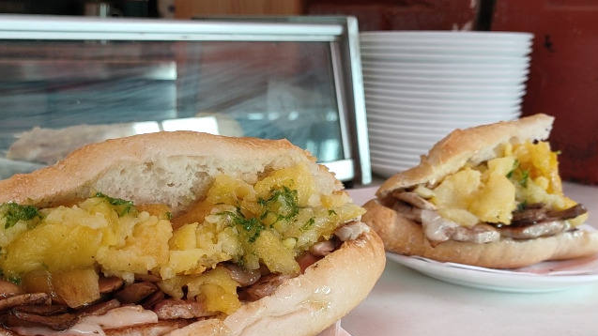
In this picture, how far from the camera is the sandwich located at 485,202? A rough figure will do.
63 cm
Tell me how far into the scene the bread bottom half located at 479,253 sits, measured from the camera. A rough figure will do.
62 cm
